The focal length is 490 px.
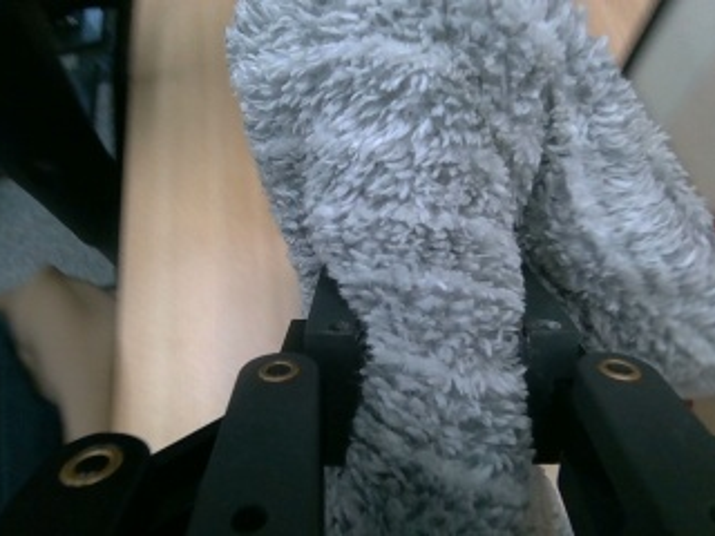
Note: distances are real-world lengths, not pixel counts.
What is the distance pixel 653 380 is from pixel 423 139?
0.160 ft

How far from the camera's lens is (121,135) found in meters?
0.296

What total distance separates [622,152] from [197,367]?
185 mm

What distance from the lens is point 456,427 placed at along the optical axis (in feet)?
0.237

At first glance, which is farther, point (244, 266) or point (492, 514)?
point (244, 266)

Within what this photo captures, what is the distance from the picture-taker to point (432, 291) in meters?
0.075

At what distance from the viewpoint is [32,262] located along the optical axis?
3.639ft

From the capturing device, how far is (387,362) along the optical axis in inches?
3.03

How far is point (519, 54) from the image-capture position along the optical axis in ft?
0.245

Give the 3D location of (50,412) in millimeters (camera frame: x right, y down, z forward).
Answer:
(-127, 60, 206)

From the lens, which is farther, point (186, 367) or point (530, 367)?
point (186, 367)

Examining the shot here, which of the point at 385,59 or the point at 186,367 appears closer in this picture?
the point at 385,59

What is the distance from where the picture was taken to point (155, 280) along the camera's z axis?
236mm

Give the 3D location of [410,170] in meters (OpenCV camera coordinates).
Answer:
(0.008, -0.015, 0.074)

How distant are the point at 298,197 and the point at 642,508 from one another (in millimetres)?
69

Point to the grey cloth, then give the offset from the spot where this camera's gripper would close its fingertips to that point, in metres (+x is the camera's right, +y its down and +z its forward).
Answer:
(434,202), offset (-0.002, -0.016, -0.038)

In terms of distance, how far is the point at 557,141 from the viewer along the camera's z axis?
84mm

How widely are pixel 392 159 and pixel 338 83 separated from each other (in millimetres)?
15
